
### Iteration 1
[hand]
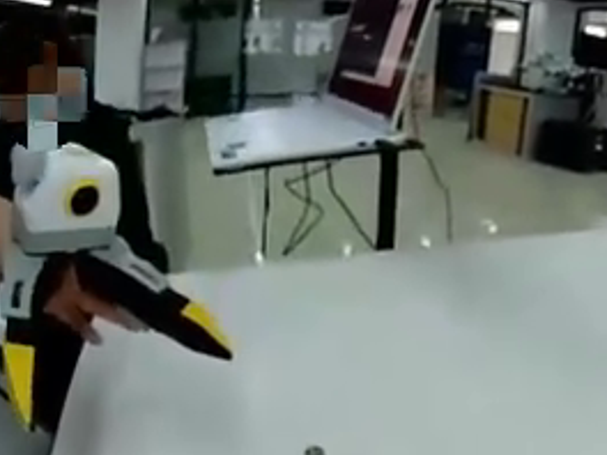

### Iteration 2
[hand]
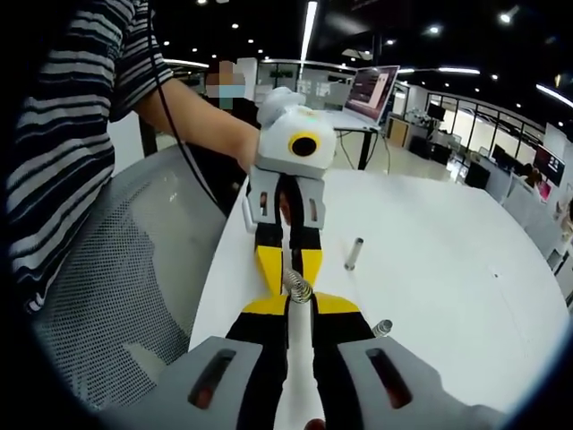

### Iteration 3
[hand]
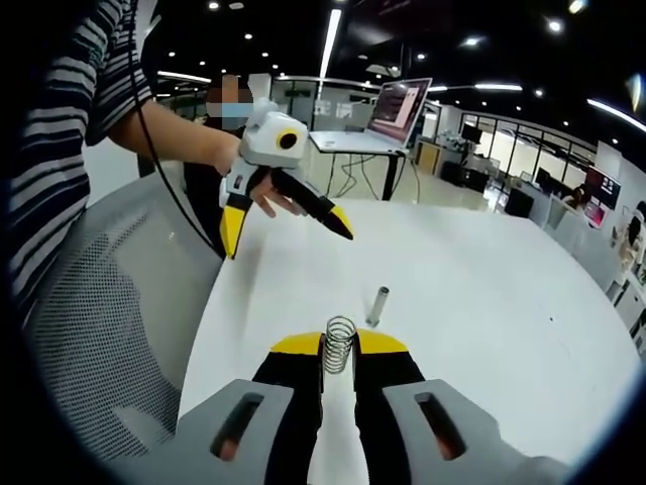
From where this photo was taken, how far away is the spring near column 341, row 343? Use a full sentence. The camera sees the spring near column 341, row 343 at a depth of 4.4 inches.
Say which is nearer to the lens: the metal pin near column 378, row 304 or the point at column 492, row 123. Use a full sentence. When the metal pin near column 378, row 304 and the point at column 492, row 123 are compared by distance to the camera, the closer is the metal pin near column 378, row 304.
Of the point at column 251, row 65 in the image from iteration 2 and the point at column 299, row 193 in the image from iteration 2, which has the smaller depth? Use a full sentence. In the depth comparison of the point at column 251, row 65 in the image from iteration 2 and the point at column 299, row 193 in the image from iteration 2, the closer one is the point at column 299, row 193 in the image from iteration 2.
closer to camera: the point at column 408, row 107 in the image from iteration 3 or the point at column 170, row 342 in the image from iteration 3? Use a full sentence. Of the point at column 408, row 107 in the image from iteration 3 and the point at column 170, row 342 in the image from iteration 3, the camera is closer to the point at column 170, row 342 in the image from iteration 3.
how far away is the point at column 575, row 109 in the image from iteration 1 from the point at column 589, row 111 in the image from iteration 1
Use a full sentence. Going straight from the point at column 589, row 111 in the image from iteration 1 to the point at column 575, row 109 in the image from iteration 1 covers 5.7 inches.
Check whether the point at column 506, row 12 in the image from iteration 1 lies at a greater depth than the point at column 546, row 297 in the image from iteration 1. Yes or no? Yes
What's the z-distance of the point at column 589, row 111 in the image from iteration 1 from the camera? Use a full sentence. The point at column 589, row 111 in the image from iteration 1 appears at a camera distance of 163.7 inches.
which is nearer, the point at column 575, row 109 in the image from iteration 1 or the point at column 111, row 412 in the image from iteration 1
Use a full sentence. Between the point at column 575, row 109 in the image from iteration 1 and the point at column 111, row 412 in the image from iteration 1, the one closer to the camera is the point at column 111, row 412 in the image from iteration 1.
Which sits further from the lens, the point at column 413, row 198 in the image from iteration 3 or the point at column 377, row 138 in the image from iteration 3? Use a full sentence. Of the point at column 377, row 138 in the image from iteration 3 and the point at column 413, row 198 in the image from iteration 3, the one farther from the camera is the point at column 413, row 198 in the image from iteration 3.
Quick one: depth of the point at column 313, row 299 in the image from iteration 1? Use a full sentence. Measured from the camera, the point at column 313, row 299 in the image from iteration 1 is 21.9 inches away.
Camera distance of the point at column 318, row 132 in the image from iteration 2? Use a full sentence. The camera's distance to the point at column 318, row 132 in the image from iteration 2 comes out to 6.1 inches.
